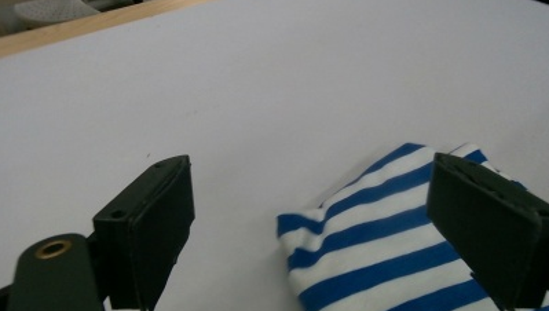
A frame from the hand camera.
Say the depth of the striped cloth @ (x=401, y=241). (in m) 0.161 m from the camera.
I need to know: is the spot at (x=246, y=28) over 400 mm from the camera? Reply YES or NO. NO
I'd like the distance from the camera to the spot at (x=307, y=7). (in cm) 34.8 cm from the camera.
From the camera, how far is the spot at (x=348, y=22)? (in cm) It's about 32.1 cm away.
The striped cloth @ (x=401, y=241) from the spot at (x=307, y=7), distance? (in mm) The distance is about 291 mm.
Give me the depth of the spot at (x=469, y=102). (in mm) Maybe 232 mm.
